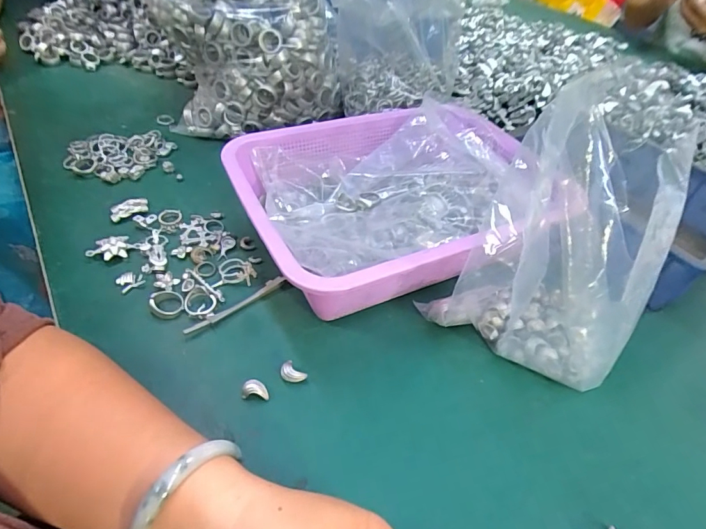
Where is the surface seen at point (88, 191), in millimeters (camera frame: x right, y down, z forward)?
(-286, -79, 470)

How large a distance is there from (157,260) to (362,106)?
12.71 inches

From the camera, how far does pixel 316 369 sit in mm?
341

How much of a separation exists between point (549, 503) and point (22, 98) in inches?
29.66

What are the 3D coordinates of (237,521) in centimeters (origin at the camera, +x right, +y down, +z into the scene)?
(-5.2, 11.6, 19.7)

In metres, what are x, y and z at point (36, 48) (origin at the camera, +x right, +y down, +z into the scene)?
(-0.482, -0.329, 0.663)

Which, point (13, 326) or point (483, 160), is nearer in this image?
point (13, 326)

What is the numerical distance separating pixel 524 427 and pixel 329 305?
0.174 metres

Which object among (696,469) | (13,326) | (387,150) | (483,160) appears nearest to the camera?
(13,326)

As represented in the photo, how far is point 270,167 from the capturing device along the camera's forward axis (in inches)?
17.27

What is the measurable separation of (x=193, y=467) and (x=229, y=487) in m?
0.022

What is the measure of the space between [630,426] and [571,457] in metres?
0.057

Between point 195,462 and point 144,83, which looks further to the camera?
point 144,83

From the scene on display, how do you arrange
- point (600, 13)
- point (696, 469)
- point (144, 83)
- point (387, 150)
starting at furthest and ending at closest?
point (600, 13)
point (144, 83)
point (387, 150)
point (696, 469)

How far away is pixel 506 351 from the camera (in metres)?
0.359

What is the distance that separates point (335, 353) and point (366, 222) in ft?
0.431

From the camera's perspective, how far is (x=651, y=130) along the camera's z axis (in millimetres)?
576

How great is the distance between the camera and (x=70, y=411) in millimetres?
238

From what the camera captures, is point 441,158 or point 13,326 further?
point 441,158

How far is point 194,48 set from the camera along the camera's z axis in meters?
0.496

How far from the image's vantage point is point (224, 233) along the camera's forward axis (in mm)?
436

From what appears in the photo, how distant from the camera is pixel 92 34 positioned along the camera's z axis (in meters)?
0.697

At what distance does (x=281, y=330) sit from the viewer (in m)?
0.366
